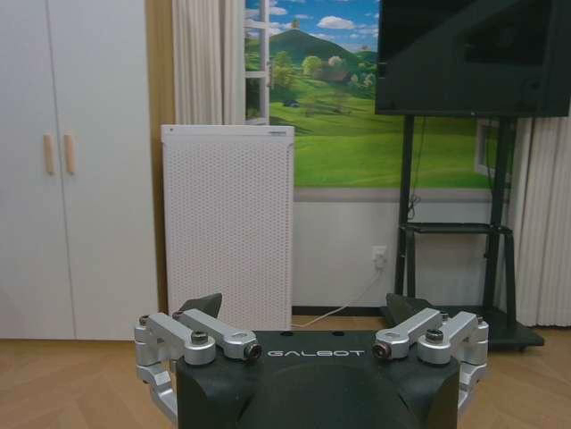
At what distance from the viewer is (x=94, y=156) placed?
1.49 meters

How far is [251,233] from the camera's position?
1.51 m

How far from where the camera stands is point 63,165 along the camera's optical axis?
1.50 m

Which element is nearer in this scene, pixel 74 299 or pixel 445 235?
pixel 74 299

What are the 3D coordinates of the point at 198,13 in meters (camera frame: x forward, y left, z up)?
(1.715, 0.430, 1.016)

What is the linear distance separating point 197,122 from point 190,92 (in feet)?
0.50

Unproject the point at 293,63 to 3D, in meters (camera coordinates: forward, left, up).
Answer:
(1.884, -0.042, 0.847)

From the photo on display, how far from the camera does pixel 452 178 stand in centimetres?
197.2

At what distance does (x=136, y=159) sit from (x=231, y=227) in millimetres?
497

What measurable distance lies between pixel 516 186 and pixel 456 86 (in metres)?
0.67

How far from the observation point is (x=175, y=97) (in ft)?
5.81

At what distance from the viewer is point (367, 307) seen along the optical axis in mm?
2100

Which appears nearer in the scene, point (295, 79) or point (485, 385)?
point (485, 385)

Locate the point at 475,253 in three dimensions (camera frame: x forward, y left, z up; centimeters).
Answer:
(204.3, -110.8, -19.0)

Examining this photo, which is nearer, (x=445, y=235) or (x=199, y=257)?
(x=199, y=257)

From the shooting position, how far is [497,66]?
1.64 metres

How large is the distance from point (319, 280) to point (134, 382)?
1.09m

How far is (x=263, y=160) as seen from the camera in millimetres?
1461

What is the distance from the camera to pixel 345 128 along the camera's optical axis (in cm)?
193.6

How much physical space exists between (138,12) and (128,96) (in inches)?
12.89

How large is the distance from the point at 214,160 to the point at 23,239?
3.073 feet
